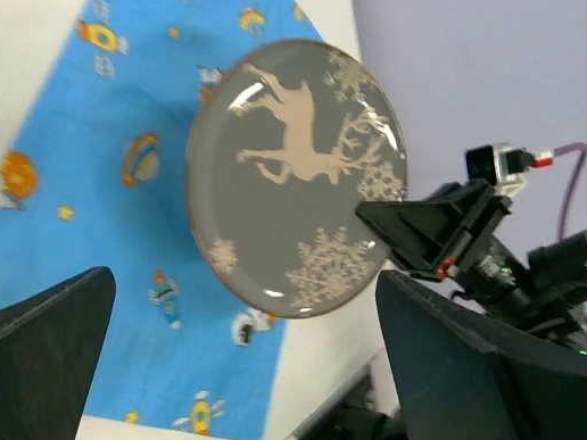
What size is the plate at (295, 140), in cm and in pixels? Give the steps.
True size ≈ 20.6 cm
Edges: (296, 40), (296, 317)
Size in pixels = 317 - 40 = 277 px
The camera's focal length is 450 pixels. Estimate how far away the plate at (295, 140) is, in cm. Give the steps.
Depth = focal length × true size / size in pixels = 450 × 20.6 / 277 = 33.5 cm
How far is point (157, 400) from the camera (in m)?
0.394
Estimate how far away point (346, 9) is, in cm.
73.1
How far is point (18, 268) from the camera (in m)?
0.314
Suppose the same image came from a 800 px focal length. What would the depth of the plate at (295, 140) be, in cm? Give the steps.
Depth = focal length × true size / size in pixels = 800 × 20.6 / 277 = 59.5 cm
